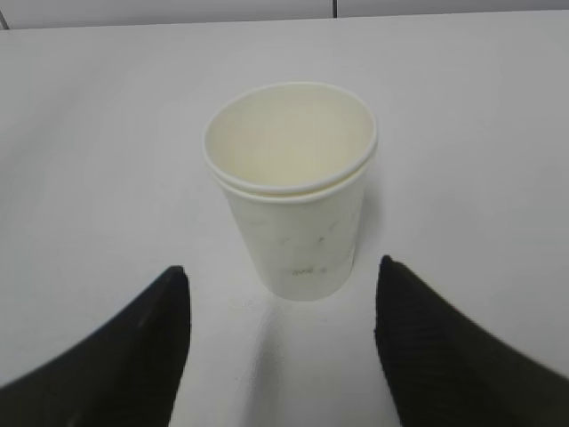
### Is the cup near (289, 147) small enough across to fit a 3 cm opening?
nope

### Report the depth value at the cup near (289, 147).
216 mm

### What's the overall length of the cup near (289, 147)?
98 mm

